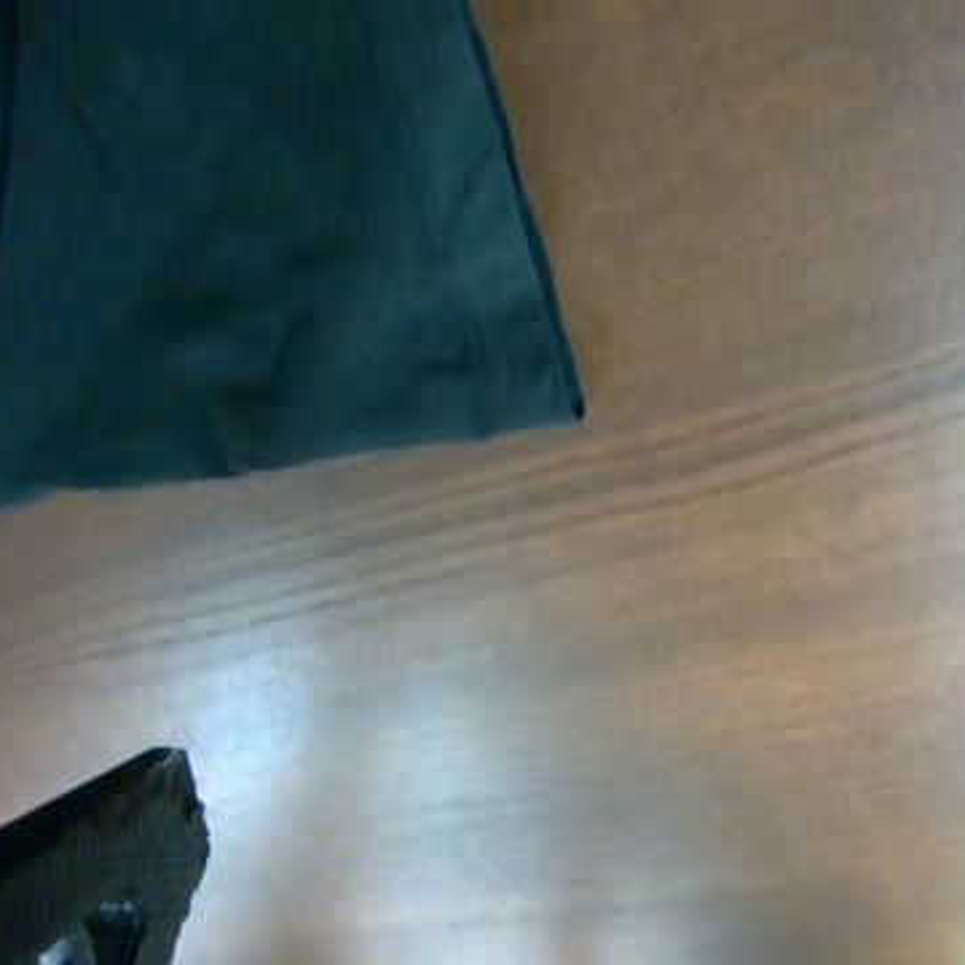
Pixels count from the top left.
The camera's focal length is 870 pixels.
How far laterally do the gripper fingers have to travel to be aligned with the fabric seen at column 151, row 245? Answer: 143 millimeters left
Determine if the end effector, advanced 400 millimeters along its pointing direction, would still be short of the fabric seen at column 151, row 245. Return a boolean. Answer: false
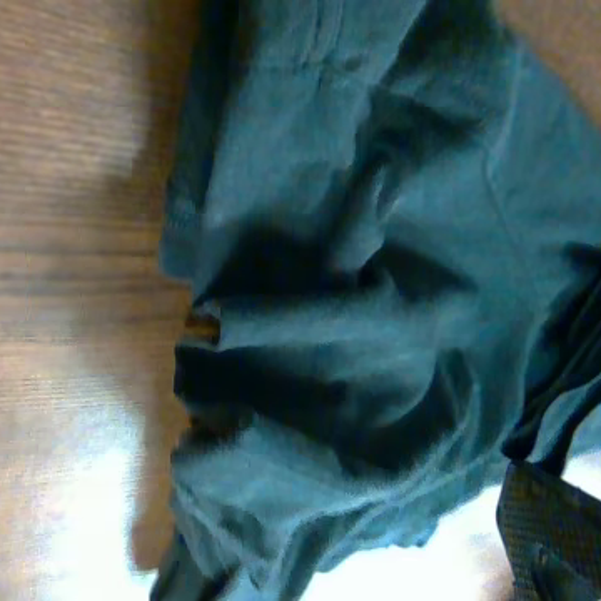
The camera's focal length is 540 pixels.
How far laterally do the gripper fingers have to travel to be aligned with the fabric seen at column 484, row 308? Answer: 107 millimeters right
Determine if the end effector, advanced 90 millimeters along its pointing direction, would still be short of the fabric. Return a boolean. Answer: true
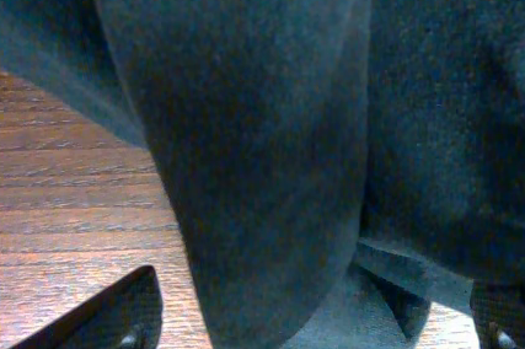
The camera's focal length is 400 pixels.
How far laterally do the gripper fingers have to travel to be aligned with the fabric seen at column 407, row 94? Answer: 24 millimeters right
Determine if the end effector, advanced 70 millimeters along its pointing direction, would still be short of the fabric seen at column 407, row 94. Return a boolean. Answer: false
